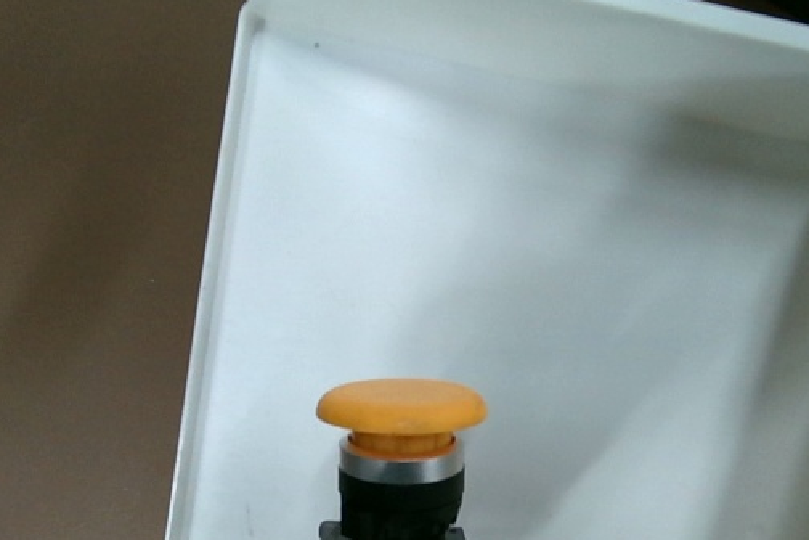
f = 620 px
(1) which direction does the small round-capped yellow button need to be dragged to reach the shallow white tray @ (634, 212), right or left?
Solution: right
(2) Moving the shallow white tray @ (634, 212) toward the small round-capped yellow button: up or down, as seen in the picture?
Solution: down
